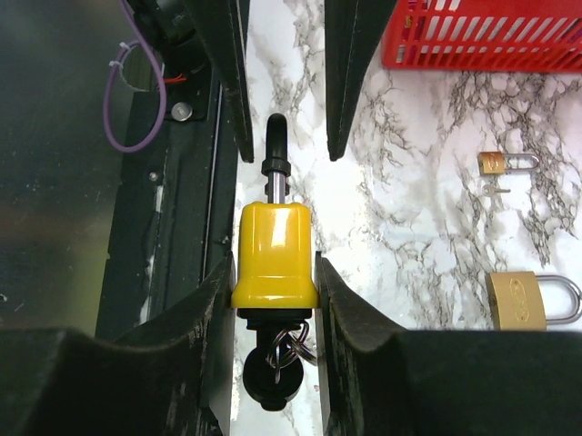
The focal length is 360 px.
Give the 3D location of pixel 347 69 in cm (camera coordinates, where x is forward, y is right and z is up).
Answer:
(12.3, 1.9, 5.2)

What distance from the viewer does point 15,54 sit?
0.55 meters

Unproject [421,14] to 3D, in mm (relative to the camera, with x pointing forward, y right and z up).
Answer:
(393, 143, 228)

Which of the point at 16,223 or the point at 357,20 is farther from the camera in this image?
the point at 16,223

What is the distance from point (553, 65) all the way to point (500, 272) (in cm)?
29.5

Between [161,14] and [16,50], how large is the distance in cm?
32.6

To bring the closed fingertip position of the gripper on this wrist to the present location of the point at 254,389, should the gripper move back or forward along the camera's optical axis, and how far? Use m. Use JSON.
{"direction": "back", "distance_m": 0.026}

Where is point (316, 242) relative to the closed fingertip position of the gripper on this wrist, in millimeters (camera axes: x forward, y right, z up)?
(295, 34, -9)

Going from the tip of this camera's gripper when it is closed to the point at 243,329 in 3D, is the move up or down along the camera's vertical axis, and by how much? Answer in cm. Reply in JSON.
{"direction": "down", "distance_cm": 10.9}

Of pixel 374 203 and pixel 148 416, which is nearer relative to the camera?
pixel 148 416

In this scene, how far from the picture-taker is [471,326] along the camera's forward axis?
0.41 metres

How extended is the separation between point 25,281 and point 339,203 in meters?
0.41

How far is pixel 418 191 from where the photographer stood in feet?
1.49

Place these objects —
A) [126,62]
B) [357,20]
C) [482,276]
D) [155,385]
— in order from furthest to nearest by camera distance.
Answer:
[126,62]
[482,276]
[357,20]
[155,385]

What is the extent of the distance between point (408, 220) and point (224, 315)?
1.234 ft

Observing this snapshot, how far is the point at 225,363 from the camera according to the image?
0.11 m

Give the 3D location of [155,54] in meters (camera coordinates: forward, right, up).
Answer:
(0.526, -0.206, 0.247)

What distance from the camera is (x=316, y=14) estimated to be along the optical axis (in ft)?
1.78

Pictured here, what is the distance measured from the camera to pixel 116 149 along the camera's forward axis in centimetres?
47.3

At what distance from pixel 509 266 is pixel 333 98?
0.39 meters

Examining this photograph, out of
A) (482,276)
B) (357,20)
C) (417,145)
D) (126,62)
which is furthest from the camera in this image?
(126,62)

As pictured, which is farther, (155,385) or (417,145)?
(417,145)

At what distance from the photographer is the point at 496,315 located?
400 millimetres

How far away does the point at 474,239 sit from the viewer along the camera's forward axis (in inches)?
17.06

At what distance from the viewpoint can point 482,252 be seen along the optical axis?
0.43m

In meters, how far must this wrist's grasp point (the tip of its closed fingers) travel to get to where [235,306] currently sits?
0.04

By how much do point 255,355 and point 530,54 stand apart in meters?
0.52
